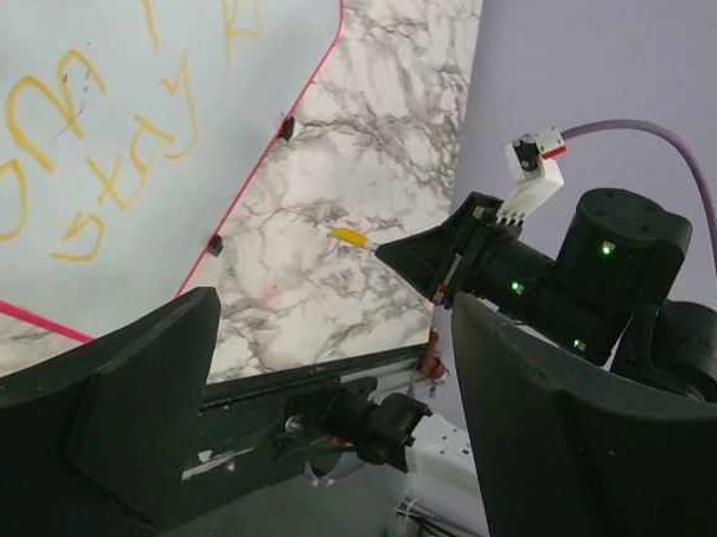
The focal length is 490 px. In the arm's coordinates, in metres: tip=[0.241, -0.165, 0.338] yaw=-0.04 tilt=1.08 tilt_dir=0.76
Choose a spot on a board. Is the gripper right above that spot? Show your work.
Board: pixel (126, 72)
Where the gripper would land: (52, 237)
Error right in the image ~ 0.041 m
Error up in the image ~ 0.091 m
Image right, in the arm's axes = (cos(yaw), sin(yaw)) = (cos(-0.04), sin(-0.04)) = (0.999, -0.040)
Image up, in the arm's axes = (-sin(yaw), cos(yaw)) = (0.040, 0.999)
Move = error right * image right + error up * image up = 0.041 * (0.999, -0.040) + 0.091 * (0.040, 0.999) = (0.045, 0.089) m
Target = tip + move = (0.241, -0.165) + (0.045, 0.089) = (0.286, -0.076) m
Distance to move = sqrt(0.045**2 + 0.089**2) = 0.100 m
Lined up (within 0.02 m)? 0.100 >= 0.02, so no
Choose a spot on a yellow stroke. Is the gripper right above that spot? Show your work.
Yellow stroke: pixel (13, 166)
Where the gripper would land: (52, 237)
Error right in the image ~ -0.023 m
Error up in the image ~ 0.040 m
Image right, in the arm's axes = (cos(yaw), sin(yaw)) = (cos(-0.04), sin(-0.04)) = (0.999, -0.040)
Image up, in the arm's axes = (-sin(yaw), cos(yaw)) = (0.040, 0.999)
Move = error right * image right + error up * image up = -0.023 * (0.999, -0.040) + 0.040 * (0.040, 0.999) = (-0.021, 0.041) m
Target = tip + move = (0.241, -0.165) + (-0.021, 0.041) = (0.220, -0.124) m
Distance to move = sqrt((-0.021)**2 + 0.041**2) = 0.046 m
Lined up (within 0.02 m)? 0.046 >= 0.02, so no
